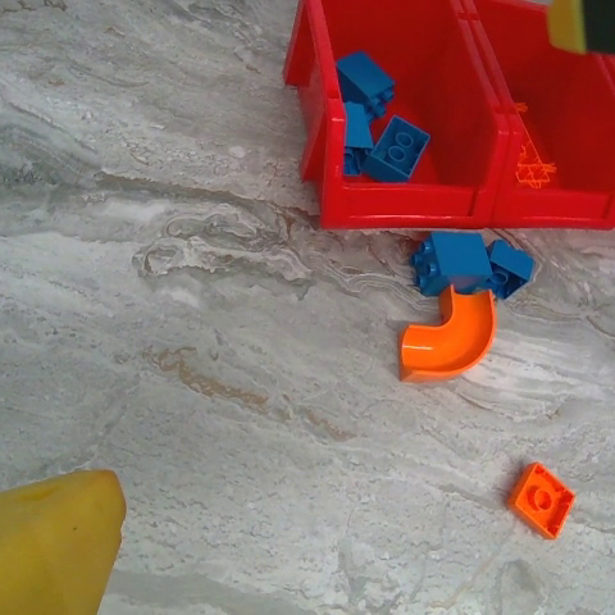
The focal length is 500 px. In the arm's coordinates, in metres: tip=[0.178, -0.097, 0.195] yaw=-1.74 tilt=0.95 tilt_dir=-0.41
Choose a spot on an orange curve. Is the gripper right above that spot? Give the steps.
Orange curve: at (451, 344)
Spot straight below the gripper: (252, 535)
Error right in the picture ~ 0.112 m
Error up in the picture ~ 0.112 m
Picture right, in the arm's axes = (cos(yaw), sin(yaw)) = (cos(-1.74), sin(-1.74)) = (-0.168, -0.986)
Picture up, in the arm's axes = (-sin(yaw), cos(yaw)) = (0.986, -0.168)
Move = error right * picture right + error up * picture up = 0.112 * (-0.168, -0.986) + 0.112 * (0.986, -0.168) = (0.092, -0.129) m
New position = tip + move = (0.178, -0.097) + (0.092, -0.129) = (0.270, -0.226) m
Length of the move = sqrt(0.092**2 + (-0.129)**2) = 0.158 m
Lined up (within 0.02 m)? 0.158 >= 0.02, so no
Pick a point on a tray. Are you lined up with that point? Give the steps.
Tray: at (397, 205)
Spot straight below the gripper: (252, 535)
Error right in the picture ~ 0.066 m
Error up in the picture ~ 0.191 m
Picture right, in the arm's axes = (cos(yaw), sin(yaw)) = (cos(-1.74), sin(-1.74)) = (-0.168, -0.986)
Picture up, in the arm's axes = (-sin(yaw), cos(yaw)) = (0.986, -0.168)
Move = error right * picture right + error up * picture up = 0.066 * (-0.168, -0.986) + 0.191 * (0.986, -0.168) = (0.177, -0.097) m
New position = tip + move = (0.178, -0.097) + (0.177, -0.097) = (0.355, -0.194) m
Length of the move = sqrt(0.177**2 + (-0.097)**2) = 0.202 m
Lined up (within 0.02 m)? 0.202 >= 0.02, so no
